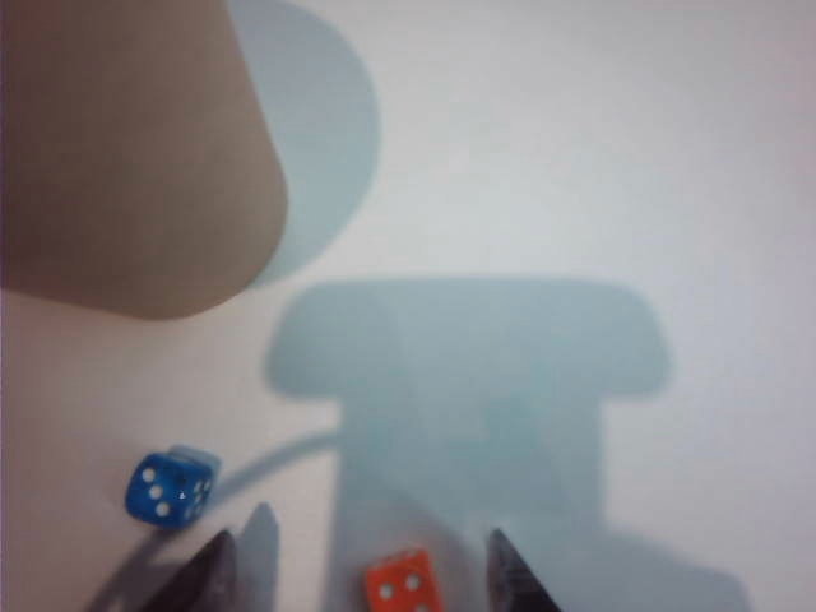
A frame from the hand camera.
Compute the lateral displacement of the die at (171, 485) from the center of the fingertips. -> The left/right displacement of the die at (171, 485) relative to the tool tip is 1.5 inches to the left.
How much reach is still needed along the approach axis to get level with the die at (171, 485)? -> The fingertips would draw level with the die at (171, 485) after a forward move of 0.6 inches.
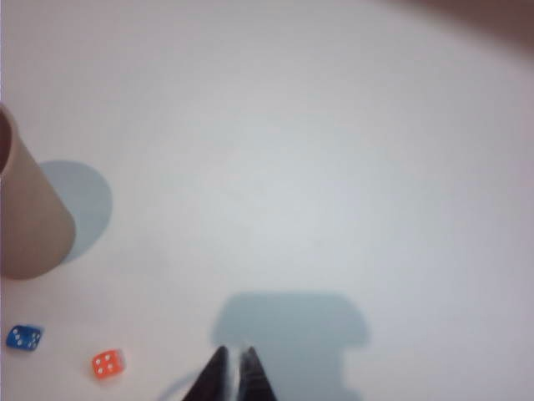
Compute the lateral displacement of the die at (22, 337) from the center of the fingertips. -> The left/right displacement of the die at (22, 337) relative to the tool tip is 5.0 inches to the left.
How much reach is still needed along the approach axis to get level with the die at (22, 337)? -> The fingertips would draw level with the die at (22, 337) after a forward move of 2.8 inches.
